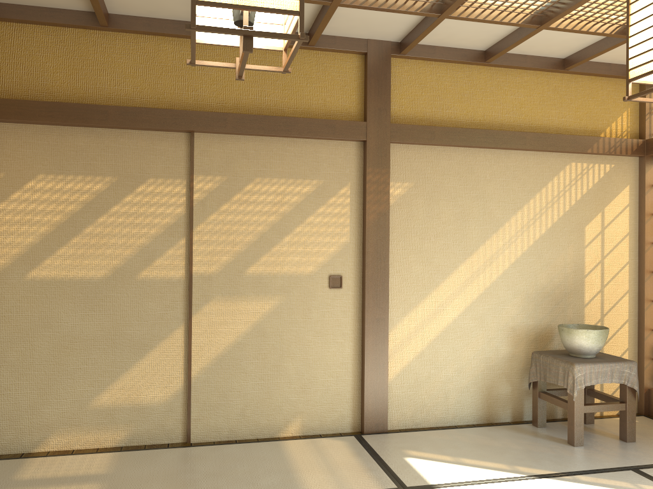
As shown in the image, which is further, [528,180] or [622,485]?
[528,180]

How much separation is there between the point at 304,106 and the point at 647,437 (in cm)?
357

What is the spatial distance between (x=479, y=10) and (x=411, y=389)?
2792mm

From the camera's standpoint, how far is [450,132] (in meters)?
4.44

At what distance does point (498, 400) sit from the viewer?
4605mm

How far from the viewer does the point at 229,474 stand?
11.4ft

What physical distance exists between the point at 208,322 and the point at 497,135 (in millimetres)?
2680

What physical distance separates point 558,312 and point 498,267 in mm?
677

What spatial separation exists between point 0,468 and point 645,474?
13.2 feet

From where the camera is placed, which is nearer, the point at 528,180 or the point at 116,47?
the point at 116,47

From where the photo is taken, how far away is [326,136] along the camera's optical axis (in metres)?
4.21

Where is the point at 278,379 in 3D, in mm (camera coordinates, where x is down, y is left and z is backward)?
(1005, 352, -4195)

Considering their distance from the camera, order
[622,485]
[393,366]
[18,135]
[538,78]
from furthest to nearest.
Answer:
[538,78] > [393,366] > [18,135] > [622,485]

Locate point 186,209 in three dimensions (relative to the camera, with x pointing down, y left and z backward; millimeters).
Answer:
(-255, 1008, -4072)

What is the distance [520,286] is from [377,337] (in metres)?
1.31

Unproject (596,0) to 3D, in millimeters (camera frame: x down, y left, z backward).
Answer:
(-1515, -1673, -3504)

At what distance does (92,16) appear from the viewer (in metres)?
3.84

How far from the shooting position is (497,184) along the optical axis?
4612 millimetres

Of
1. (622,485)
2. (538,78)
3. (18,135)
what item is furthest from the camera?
(538,78)

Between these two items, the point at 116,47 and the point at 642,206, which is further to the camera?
the point at 642,206

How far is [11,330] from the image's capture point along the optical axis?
3.81 m

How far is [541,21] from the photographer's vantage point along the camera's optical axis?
378cm

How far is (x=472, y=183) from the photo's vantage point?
180 inches
